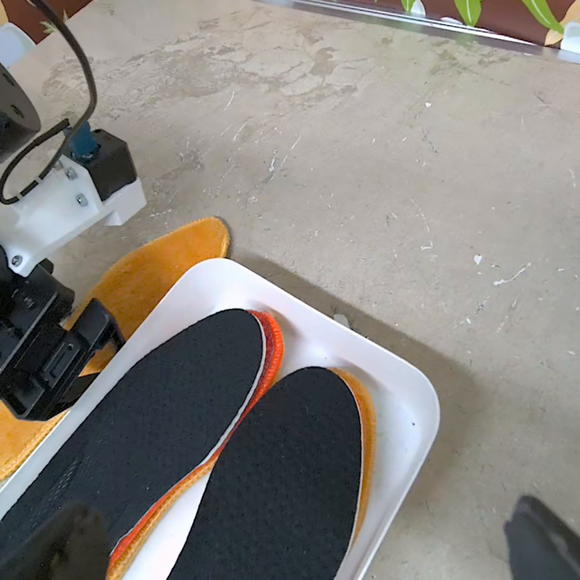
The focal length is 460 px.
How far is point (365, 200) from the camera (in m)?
0.375
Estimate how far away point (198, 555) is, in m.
0.234
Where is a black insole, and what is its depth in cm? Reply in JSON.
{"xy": [257, 564], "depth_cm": 22.8}
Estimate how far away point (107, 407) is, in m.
0.283
